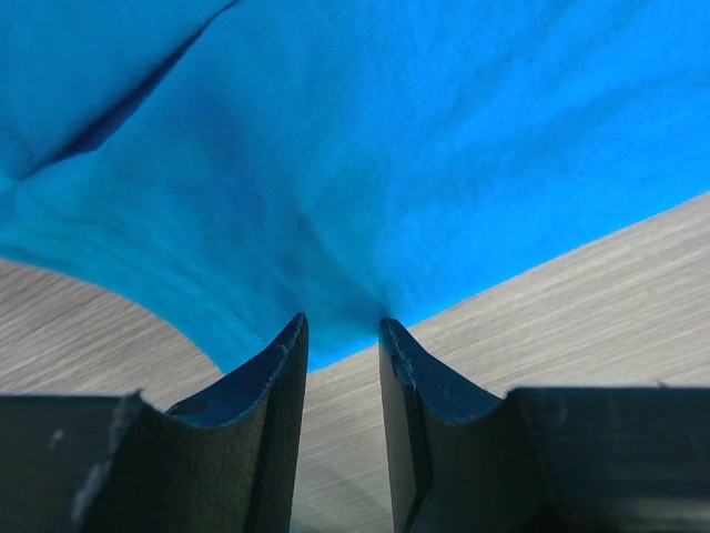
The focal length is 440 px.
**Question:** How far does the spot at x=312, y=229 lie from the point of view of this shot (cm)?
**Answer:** 13.4 centimeters

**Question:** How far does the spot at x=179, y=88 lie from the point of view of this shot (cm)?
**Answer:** 10.4 centimeters

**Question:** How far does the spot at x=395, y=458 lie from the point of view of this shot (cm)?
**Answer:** 10.2 centimeters

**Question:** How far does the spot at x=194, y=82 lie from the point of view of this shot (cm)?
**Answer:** 10.3 centimeters

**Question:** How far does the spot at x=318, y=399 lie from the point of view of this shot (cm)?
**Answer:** 20.1 centimeters

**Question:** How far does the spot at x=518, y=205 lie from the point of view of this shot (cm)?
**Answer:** 13.4 centimeters

